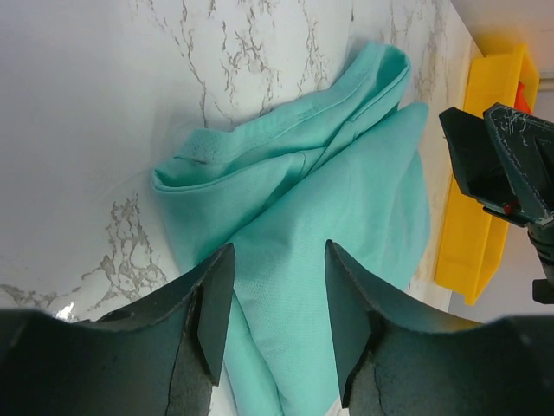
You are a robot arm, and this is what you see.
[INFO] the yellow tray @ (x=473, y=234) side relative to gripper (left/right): right
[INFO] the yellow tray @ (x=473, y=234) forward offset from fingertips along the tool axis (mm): 204
